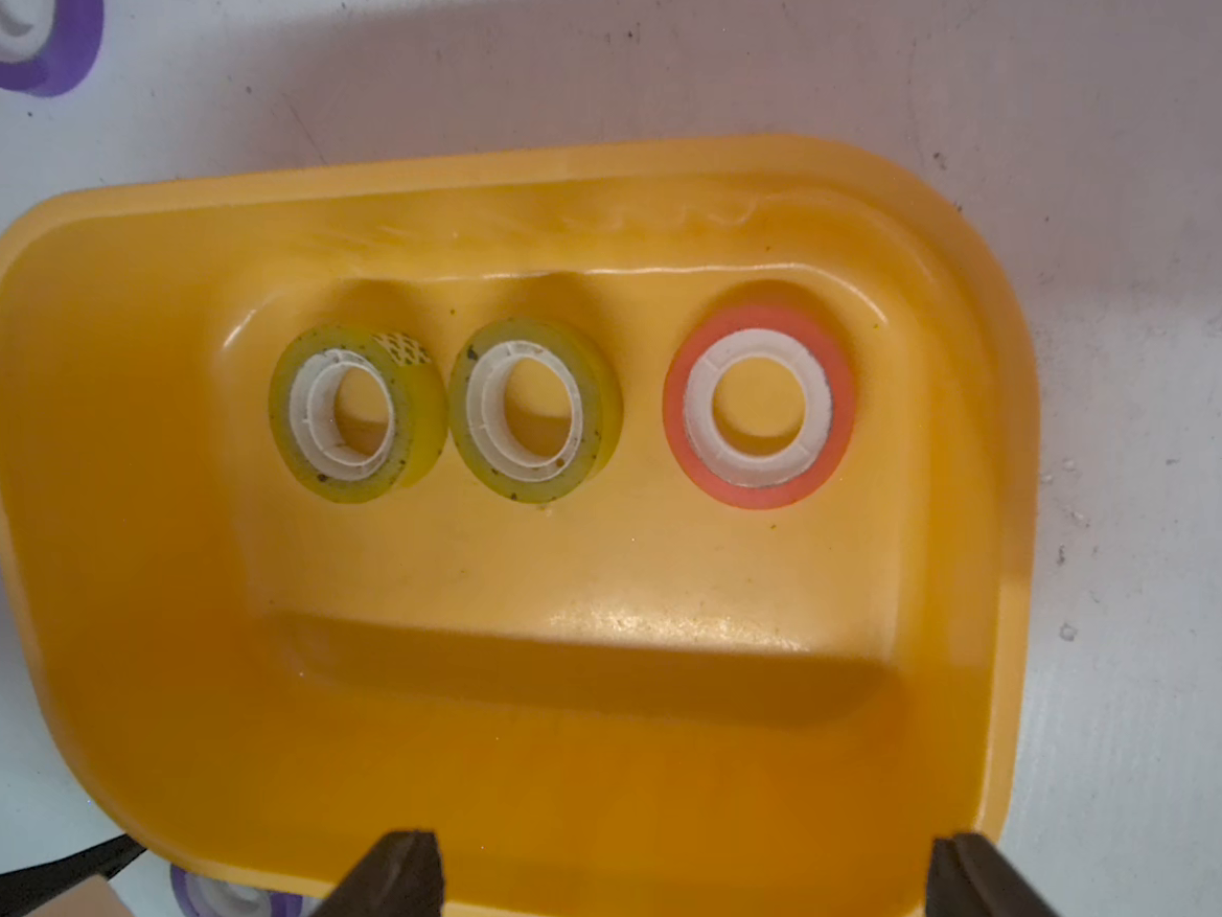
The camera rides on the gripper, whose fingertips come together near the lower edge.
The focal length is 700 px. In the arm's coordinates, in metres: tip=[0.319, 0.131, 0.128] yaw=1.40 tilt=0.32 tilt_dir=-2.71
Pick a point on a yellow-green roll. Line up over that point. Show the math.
Yellow-green roll: pixel (329, 352)
Spot straight below the gripper: (783, 577)
Gap right in the picture ~ -0.130 m
Gap up in the picture ~ 0.061 m
Picture right, in the arm's axes = (cos(yaw), sin(yaw)) = (cos(1.40), sin(1.40)) = (0.170, 0.985)
Picture up, in the arm's axes = (-sin(yaw), cos(yaw)) = (-0.985, 0.170)
Move = gap right * picture right + gap up * picture up = -0.130 * (0.170, 0.985) + 0.061 * (-0.985, 0.170) = (-0.082, -0.118) m
Goal = tip + move = (0.319, 0.131) + (-0.082, -0.118) = (0.237, 0.013) m
Distance to move = sqrt((-0.082)**2 + (-0.118)**2) = 0.144 m
Already lined up (within 0.02 m)? 0.144 >= 0.02, so no
